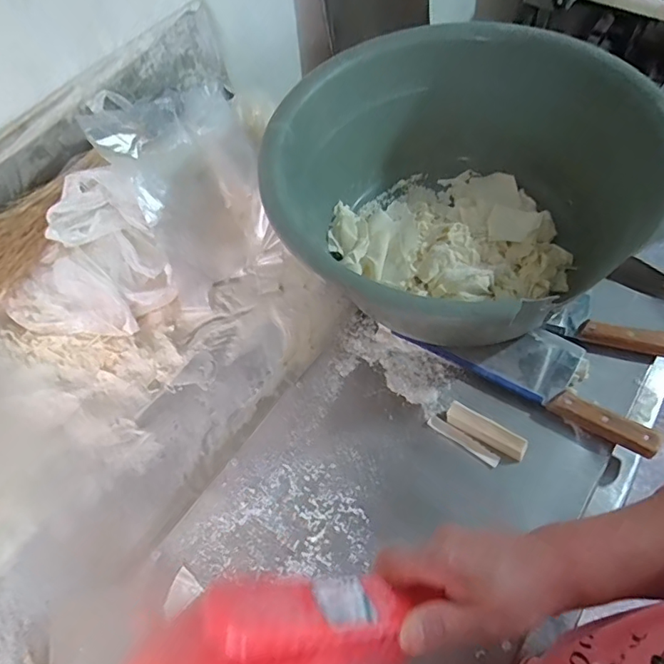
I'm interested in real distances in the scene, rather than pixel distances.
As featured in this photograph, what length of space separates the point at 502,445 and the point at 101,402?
1.622 ft

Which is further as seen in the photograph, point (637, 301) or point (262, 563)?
point (637, 301)

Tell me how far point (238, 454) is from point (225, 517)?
0.071 metres

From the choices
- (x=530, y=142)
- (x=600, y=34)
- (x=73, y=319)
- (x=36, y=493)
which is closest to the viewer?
(x=36, y=493)

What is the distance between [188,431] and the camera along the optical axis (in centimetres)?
63.3

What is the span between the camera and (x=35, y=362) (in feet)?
2.180

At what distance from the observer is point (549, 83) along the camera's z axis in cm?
65.1

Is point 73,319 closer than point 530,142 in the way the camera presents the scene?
Yes

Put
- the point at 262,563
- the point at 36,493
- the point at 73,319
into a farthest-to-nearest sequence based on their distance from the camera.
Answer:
1. the point at 73,319
2. the point at 36,493
3. the point at 262,563

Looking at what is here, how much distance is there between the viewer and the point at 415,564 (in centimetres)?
31.5

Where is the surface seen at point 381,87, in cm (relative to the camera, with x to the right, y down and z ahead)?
(6.8, -32.6, 70.3)

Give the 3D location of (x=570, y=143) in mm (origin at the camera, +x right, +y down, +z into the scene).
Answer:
(325, -255, 693)

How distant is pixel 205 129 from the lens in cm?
76.0

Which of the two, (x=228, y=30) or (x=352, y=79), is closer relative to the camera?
(x=352, y=79)

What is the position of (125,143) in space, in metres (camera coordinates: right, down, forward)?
(-0.258, -0.235, 0.678)

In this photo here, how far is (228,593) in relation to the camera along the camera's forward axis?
0.774 feet

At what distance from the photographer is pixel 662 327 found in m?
0.663

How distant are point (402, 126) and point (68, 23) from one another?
0.437 m

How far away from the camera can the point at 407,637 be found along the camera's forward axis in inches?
11.26

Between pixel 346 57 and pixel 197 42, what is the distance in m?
0.290

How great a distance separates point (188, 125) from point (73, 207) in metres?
0.204

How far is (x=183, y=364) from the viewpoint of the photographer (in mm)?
685

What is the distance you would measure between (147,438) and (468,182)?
58.4cm
